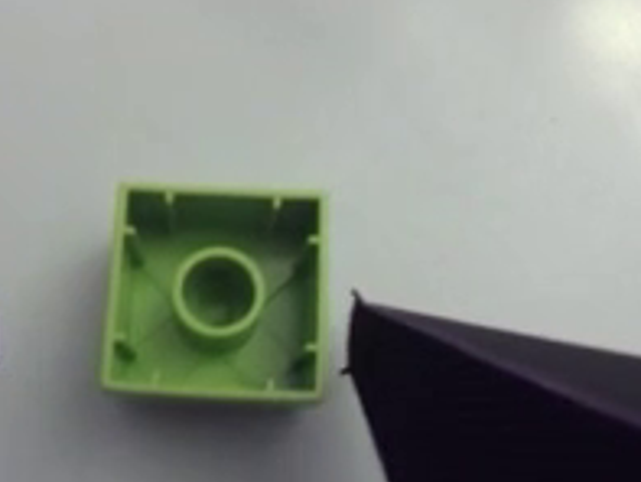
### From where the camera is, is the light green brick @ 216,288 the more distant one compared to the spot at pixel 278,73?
no

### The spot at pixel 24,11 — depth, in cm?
Somewhere near 13.9 cm.

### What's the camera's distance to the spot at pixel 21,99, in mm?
I'd say 134 mm.

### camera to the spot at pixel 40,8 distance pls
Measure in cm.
Estimated at 14.0 cm.

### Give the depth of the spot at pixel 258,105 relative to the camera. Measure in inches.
I'd say 5.5 in.

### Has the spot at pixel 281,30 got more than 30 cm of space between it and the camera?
no

